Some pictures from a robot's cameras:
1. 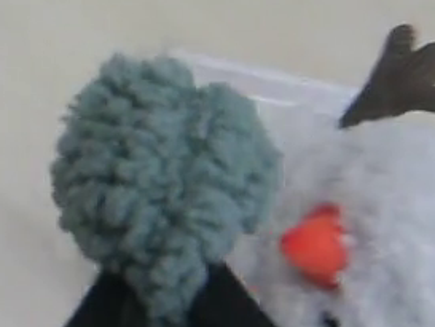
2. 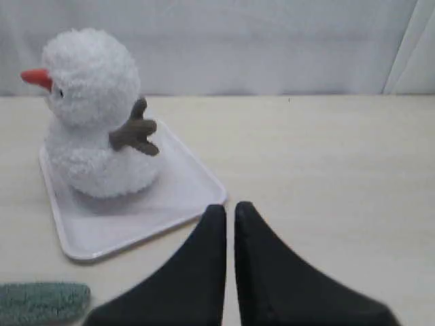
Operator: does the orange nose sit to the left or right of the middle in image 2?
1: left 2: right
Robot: 1
